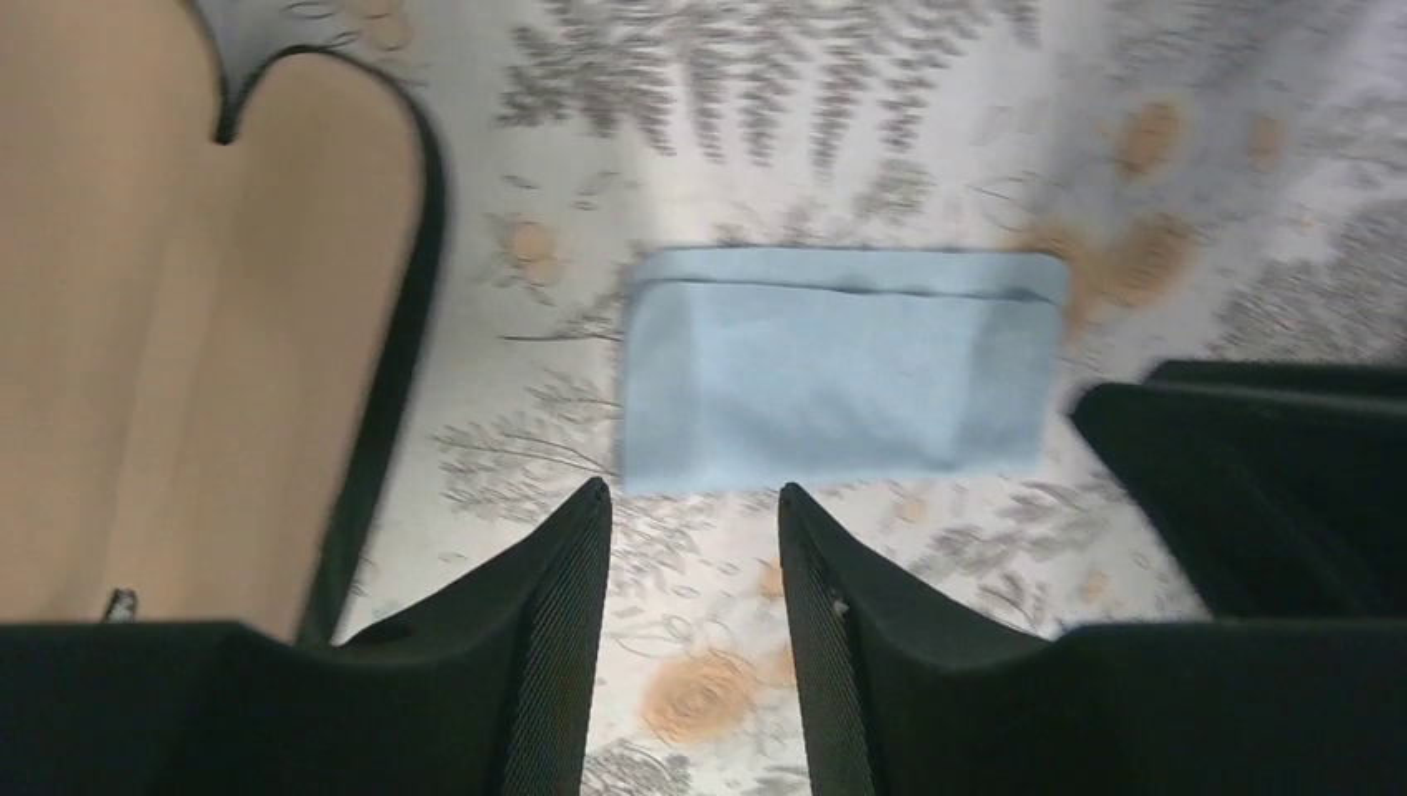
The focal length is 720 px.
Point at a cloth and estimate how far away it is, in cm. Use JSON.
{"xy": [838, 367], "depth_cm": 21.1}
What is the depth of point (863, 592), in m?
0.09
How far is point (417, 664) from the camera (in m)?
0.05
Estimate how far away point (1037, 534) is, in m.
0.26
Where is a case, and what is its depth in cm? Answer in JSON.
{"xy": [183, 317], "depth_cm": 15.9}
